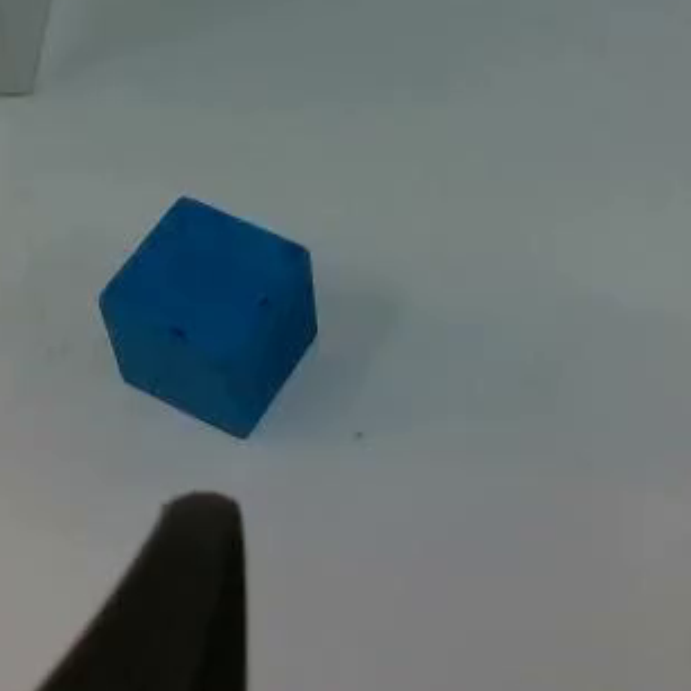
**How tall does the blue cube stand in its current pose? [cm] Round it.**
5 cm

